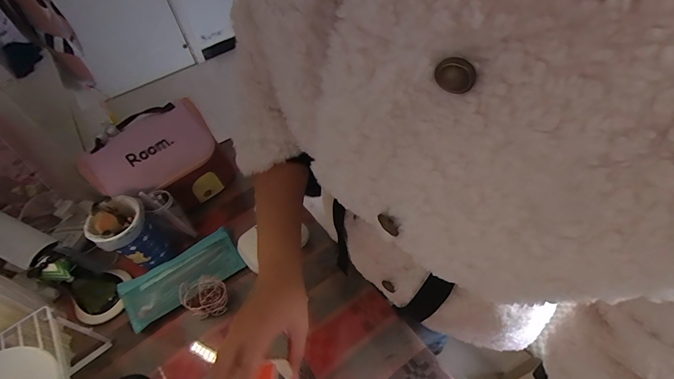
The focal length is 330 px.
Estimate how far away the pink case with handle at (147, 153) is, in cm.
62.7
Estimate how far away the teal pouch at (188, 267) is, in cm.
61.2
